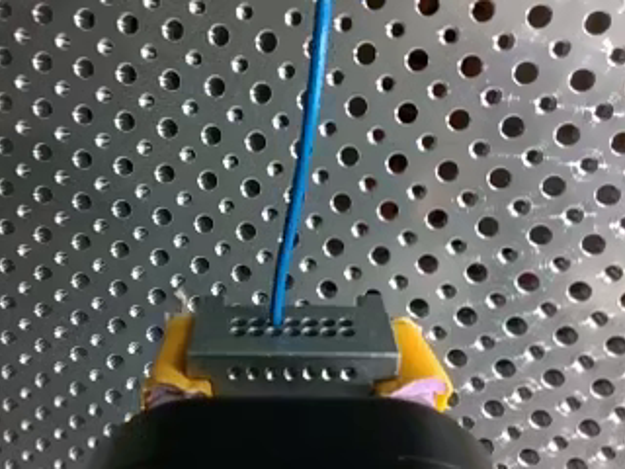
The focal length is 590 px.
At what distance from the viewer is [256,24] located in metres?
0.239

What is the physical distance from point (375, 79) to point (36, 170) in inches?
6.37

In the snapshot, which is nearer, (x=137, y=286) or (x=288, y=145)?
(x=288, y=145)

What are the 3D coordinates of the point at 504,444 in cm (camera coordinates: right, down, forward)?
(8.6, 9.4, 26.8)

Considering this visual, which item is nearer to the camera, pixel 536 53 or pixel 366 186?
pixel 536 53

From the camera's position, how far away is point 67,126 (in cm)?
26.4

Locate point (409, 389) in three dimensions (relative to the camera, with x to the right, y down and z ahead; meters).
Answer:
(0.018, 0.029, 0.111)

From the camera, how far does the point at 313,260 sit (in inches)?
10.40

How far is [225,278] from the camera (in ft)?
0.884

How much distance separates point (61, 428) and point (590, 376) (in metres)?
0.262

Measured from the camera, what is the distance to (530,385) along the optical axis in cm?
25.8

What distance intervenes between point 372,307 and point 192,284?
167 millimetres

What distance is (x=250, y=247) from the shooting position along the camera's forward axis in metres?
0.263

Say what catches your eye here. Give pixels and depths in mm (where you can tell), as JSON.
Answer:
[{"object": "grey connector", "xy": [293, 339], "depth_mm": 113}, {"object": "blue cable", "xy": [303, 147]}, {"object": "perforated worktop", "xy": [530, 196], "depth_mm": 238}]

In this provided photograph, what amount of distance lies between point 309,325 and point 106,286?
19.2cm

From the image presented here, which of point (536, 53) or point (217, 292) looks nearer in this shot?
point (536, 53)

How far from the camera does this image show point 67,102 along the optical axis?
26.1 centimetres

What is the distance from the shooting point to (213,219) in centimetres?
26.3
